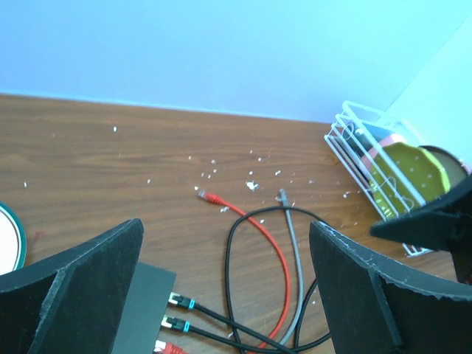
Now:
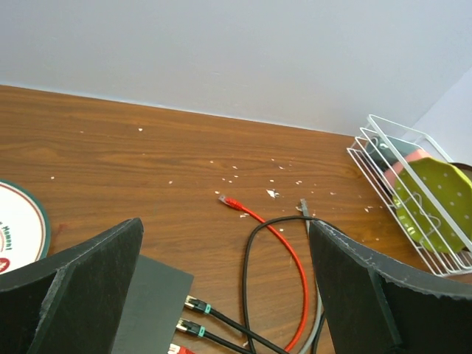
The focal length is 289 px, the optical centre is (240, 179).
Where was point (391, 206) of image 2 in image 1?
[368, 190]
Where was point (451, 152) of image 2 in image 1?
[424, 134]
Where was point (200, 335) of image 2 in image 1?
[185, 330]
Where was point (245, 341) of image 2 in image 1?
[230, 332]
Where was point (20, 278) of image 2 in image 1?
on the gripper
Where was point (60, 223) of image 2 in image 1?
[37, 231]
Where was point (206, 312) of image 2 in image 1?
[191, 307]
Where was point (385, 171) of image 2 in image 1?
[361, 156]
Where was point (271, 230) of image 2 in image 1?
[252, 222]
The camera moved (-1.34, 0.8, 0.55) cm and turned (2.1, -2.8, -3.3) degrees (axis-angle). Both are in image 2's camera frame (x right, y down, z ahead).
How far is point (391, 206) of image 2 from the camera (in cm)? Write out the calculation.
In image 1: (368, 190)
Lens distortion: small
With the camera's turn undone = (368, 190) rotated by (-2.1, 2.8, 3.3) degrees = (384, 209)
Parallax in x = 384 - 391 = -7 px, too small to triangulate
Depth by eye: about 66.9 cm
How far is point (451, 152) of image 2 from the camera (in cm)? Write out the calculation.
In image 1: (424, 134)
Lens distortion: small
With the camera's turn undone = (424, 134) rotated by (-2.1, 2.8, 3.3) degrees = (446, 155)
Parallax in x = 446 - 451 = -5 px, too small to triangulate
Depth by eye: about 81.3 cm
